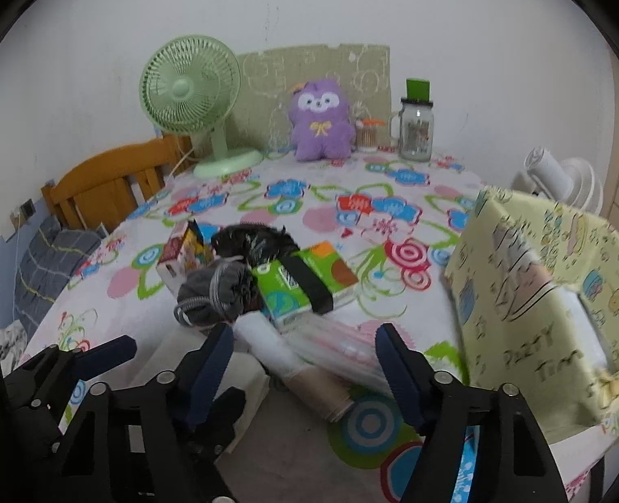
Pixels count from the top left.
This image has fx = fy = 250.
depth of the spot at pixel (158, 392)
2.4 in
Please tell me whether the spot at pixel (392, 410) or the spot at pixel (420, 86) is farther from the camera.
the spot at pixel (420, 86)
Which sits closer to the camera, the spot at pixel (442, 240) or the spot at pixel (386, 79), in this frame?
the spot at pixel (442, 240)
What's the distance to the spot at pixel (438, 90) from the camera position?
19.3 in
dist the spot at pixel (398, 217) to the spot at pixel (438, 90)?
18.9 in
Depth estimate for the spot at pixel (398, 217), please.
11.8 in
Roughly how far is the spot at pixel (392, 410) from the spot at pixel (158, 392) in the actual scene?
5.1 in
